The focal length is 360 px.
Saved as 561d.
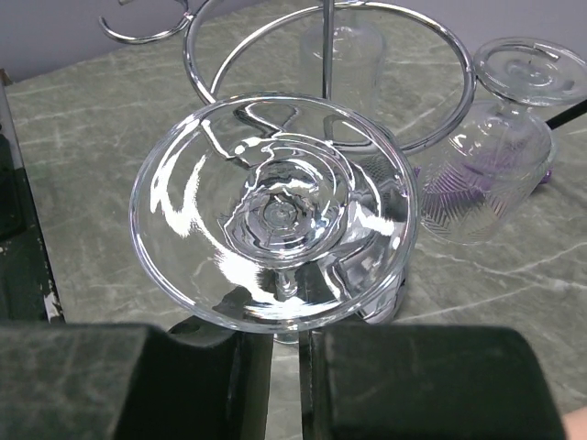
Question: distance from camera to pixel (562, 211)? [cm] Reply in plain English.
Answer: Looks like 41.4 centimetres.

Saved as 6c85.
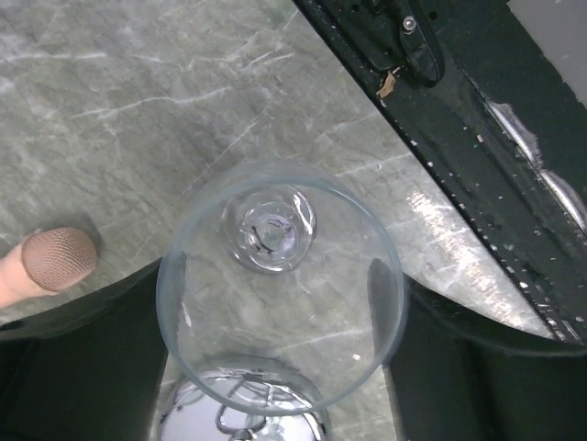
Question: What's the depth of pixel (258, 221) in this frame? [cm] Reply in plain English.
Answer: I'd estimate 28.4 centimetres.

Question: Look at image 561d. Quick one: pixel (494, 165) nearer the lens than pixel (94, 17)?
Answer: Yes

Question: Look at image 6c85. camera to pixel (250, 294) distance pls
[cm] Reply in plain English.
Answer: Maybe 29.6 centimetres.

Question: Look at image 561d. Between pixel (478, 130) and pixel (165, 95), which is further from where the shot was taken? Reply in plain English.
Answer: Pixel (165, 95), it's more distant.

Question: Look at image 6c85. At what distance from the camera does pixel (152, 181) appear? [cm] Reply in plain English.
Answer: Maybe 29.0 centimetres.

